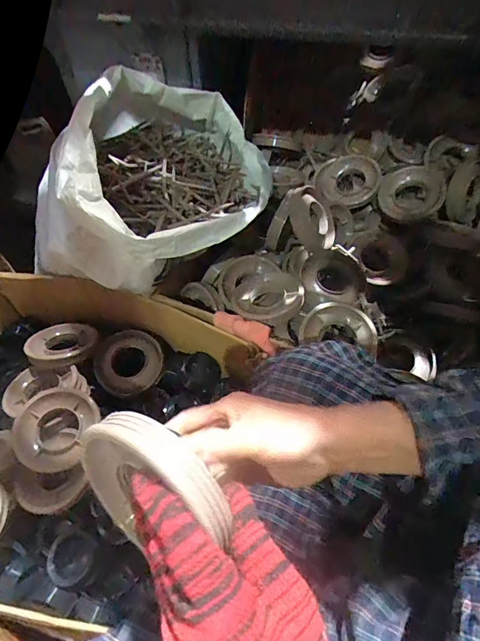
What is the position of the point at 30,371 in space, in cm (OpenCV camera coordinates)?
(-38.3, 9.4, 70.5)

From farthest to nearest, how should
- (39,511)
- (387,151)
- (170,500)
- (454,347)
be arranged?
(387,151) > (454,347) > (39,511) > (170,500)

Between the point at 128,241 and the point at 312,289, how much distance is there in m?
0.337

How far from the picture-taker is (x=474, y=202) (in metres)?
0.829

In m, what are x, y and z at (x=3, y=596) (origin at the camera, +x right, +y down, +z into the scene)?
(-0.331, 0.387, 0.540)

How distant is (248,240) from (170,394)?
13.94 inches

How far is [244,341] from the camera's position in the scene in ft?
2.028

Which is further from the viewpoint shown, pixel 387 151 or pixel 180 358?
pixel 387 151

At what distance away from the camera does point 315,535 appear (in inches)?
17.25

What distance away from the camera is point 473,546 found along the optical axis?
0.248 m

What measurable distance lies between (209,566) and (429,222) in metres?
0.818

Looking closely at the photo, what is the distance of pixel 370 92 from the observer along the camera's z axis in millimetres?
942

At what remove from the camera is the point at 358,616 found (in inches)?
13.53

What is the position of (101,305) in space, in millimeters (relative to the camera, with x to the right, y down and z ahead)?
(-275, -29, 764)

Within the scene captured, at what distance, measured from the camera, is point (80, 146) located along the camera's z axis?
0.574m

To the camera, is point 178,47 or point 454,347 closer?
point 454,347

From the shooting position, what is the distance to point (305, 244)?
29.29 inches

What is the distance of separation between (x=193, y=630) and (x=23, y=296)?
2.410ft

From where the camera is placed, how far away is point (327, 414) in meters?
0.300

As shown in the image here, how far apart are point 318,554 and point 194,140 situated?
30.77 inches

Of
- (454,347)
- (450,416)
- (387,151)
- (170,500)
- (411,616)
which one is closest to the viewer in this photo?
(170,500)

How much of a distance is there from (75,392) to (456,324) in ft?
2.176

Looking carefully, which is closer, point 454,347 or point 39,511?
point 39,511
